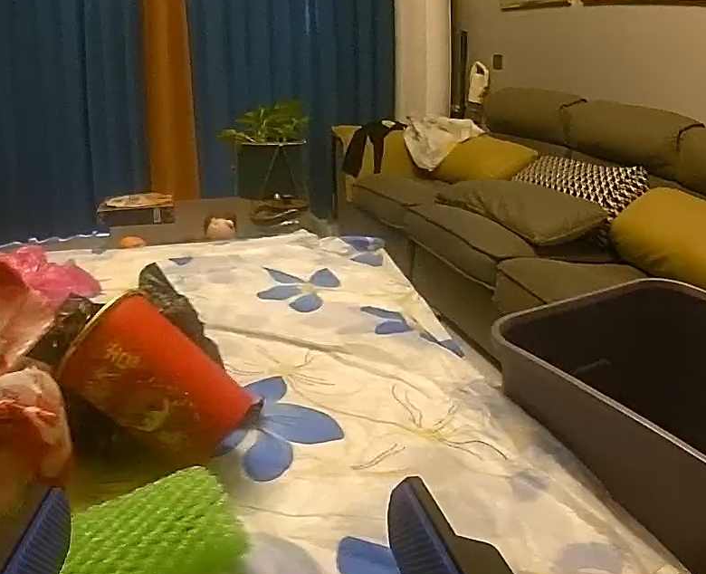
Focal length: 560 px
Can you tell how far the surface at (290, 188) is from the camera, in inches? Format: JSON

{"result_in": 55.5}

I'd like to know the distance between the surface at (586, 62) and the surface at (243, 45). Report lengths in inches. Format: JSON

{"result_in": 74.3}

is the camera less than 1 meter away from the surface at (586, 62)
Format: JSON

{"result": false}

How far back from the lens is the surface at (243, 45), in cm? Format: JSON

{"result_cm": 303.2}

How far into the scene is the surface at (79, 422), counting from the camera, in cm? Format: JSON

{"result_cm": 24.8}

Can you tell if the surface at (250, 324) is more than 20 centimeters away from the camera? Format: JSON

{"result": true}

